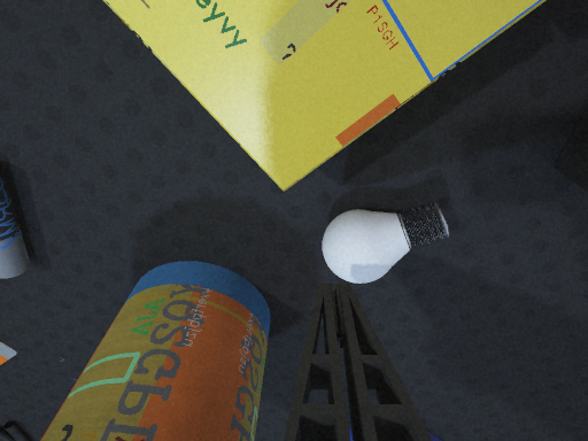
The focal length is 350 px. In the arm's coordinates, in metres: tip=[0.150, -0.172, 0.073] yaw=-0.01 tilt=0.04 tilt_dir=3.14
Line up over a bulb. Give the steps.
Bulb: pixel (377, 240)
Going straight down, the gripper lands at: (328, 206)
Offset right in the image ≈ 0.015 m
Offset up in the image ≈ 0.000 m
Image right, in the arm's axes = (cos(yaw), sin(yaw)) = (cos(-0.01), sin(-0.01)) = (1.000, -0.010)
Image up, in the arm's axes = (-sin(yaw), cos(yaw)) = (0.010, 1.000)
Move = offset right × image right + offset up × image up = 0.015 × (1.000, -0.010) + 0.000 × (0.010, 1.000) = (0.015, 0.000) m
Target = tip + move = (0.150, -0.172) + (0.015, 0.000) = (0.165, -0.172) m
Distance to move = √(0.015² + 0.000²) = 0.015 m
Lined up to begin with (within 0.02 m)? 0.015 < 0.02, so yes
